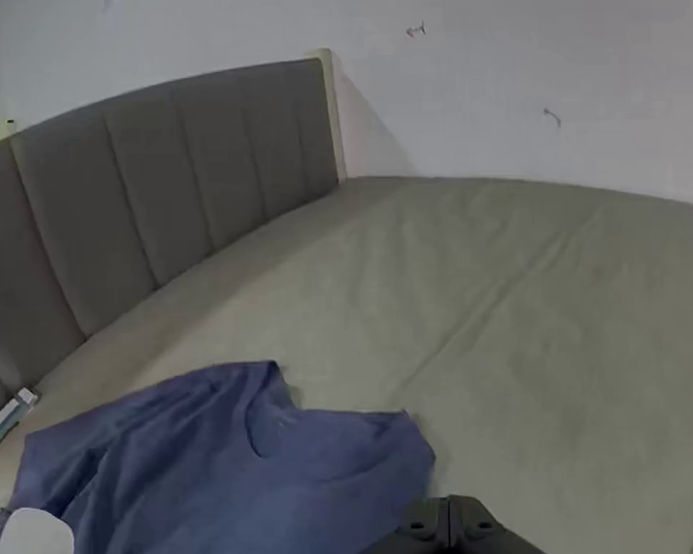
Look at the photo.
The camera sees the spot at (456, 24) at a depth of 85.4 centimeters.
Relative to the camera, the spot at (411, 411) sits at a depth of 34.3 centimeters.
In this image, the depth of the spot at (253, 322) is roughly 53.7 centimeters.
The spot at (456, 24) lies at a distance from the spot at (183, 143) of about 66.0 centimeters.
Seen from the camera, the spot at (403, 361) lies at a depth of 40.8 centimeters.
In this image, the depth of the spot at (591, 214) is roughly 67.3 centimeters.
